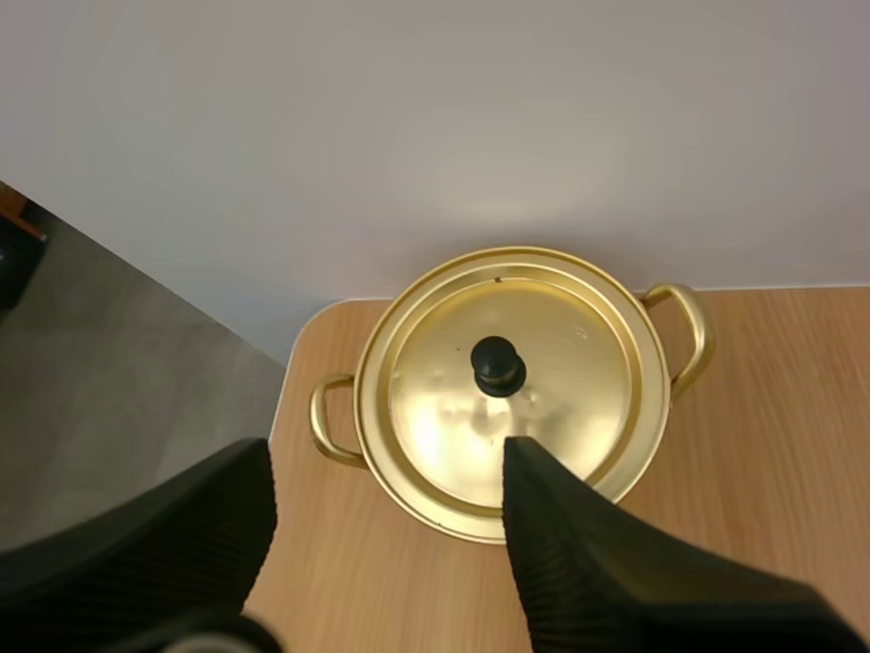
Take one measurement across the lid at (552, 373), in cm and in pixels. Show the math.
Actual size ≈ 16.6 cm
Opposite edges: (363, 441), (656, 337)
Size in pixels = √((656 − 363)² + (441 − 337)²) = 311 px
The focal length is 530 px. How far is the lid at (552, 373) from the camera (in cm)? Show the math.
Distance = focal length × actual size ÷ size in pixels = 530 × 16.6 ÷ 311 = 28.3 cm
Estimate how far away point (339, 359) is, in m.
0.41
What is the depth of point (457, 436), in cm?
28.3
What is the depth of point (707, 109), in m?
0.23
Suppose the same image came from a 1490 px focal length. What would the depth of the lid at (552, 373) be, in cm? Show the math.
Distance = focal length × actual size ÷ size in pixels = 1490 × 16.6 ÷ 311 = 79.5 cm
